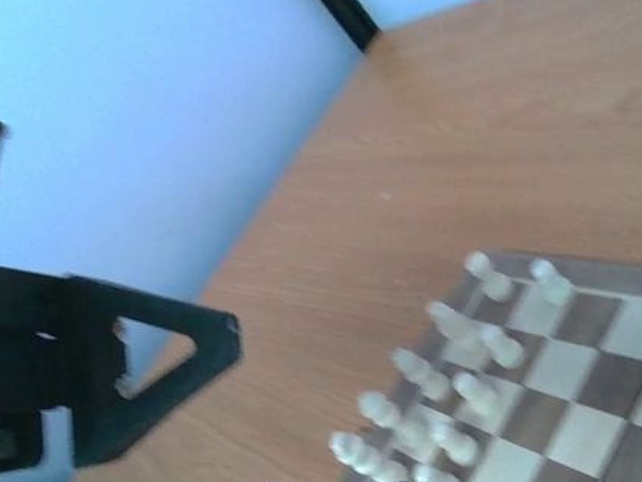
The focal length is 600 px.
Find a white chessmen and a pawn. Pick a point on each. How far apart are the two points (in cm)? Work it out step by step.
White chessmen: at (495, 285), depth ~ 35.5 cm
Pawn: at (451, 441), depth ~ 30.4 cm
Difference in the image plane ~ 9.0 cm
Depth difference = 35.5 - 30.4 = 5.1 cm
Straight-line distance = sqrt(difference in the image plane**2 + depth difference**2) = sqrt(9.0**2 + 5.1**2) = 10.3 cm
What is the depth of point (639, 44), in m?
0.443
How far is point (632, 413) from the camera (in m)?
0.268
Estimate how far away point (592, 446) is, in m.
0.272
